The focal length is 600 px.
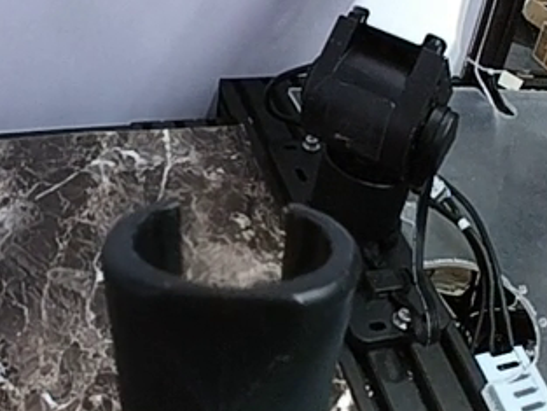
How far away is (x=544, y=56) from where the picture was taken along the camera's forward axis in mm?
2758

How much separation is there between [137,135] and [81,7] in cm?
12.4

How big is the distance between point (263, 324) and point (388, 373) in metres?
0.277

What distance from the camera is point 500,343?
36.8 centimetres

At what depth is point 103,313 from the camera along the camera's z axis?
1.113ft

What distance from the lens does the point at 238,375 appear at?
0.085 metres

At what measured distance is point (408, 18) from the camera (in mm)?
316

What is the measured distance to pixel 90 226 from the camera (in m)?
0.392

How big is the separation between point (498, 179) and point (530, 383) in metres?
0.216

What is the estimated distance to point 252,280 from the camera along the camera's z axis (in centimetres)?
37.8

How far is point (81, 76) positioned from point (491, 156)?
0.385m

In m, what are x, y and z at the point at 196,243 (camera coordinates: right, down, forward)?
(-0.051, 0.025, 0.395)

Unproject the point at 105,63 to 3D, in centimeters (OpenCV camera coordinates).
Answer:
(-15.0, -12.9, 52.0)

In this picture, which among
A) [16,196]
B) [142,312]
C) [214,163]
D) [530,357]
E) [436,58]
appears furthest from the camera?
[214,163]

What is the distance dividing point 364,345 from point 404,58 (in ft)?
0.539

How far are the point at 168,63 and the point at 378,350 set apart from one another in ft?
1.082

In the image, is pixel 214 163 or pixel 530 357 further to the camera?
pixel 214 163

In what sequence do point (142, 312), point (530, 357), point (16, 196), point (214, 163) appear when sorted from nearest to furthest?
1. point (142, 312)
2. point (530, 357)
3. point (16, 196)
4. point (214, 163)

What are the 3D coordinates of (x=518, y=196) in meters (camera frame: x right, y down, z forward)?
(0.212, -0.008, 0.492)

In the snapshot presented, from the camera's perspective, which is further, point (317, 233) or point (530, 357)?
point (530, 357)

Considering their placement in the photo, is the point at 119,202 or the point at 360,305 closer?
the point at 360,305

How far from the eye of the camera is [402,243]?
1.349 ft

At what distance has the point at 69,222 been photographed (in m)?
0.391
